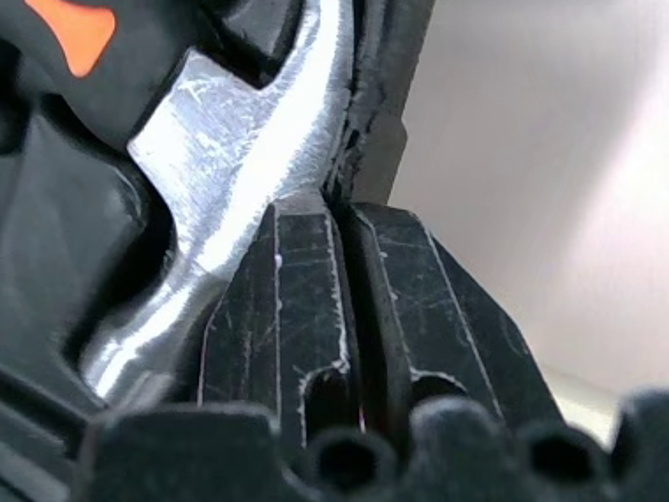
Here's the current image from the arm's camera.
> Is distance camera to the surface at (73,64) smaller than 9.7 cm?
No
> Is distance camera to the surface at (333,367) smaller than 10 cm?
Yes
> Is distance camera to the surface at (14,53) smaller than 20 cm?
Yes
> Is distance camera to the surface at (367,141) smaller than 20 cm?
Yes
